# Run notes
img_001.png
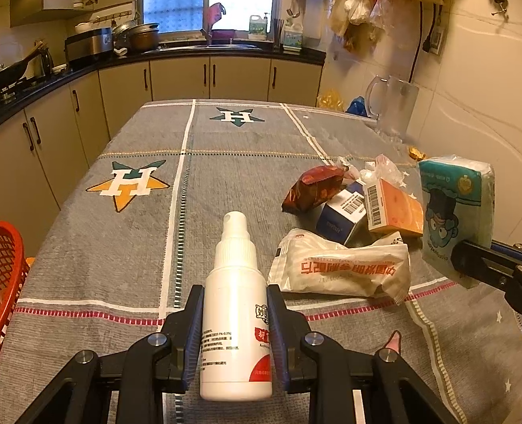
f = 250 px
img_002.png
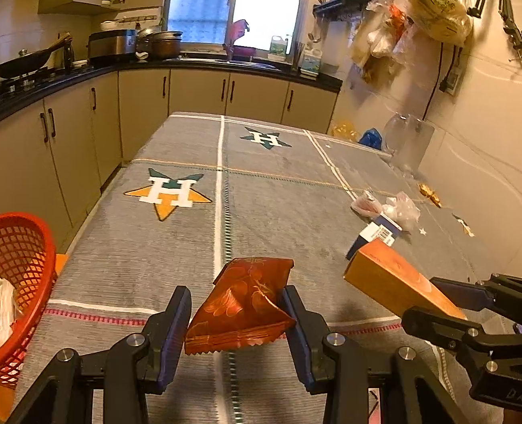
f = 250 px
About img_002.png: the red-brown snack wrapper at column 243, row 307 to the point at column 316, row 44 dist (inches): 81.7
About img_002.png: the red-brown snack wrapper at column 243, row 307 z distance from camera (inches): 4.1
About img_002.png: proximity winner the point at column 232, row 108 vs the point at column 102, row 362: point at column 102, row 362
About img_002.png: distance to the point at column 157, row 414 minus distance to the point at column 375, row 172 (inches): -16.0
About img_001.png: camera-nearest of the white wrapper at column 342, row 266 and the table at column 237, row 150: white wrapper
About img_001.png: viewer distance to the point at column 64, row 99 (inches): 32.9
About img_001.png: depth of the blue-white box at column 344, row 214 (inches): 8.5
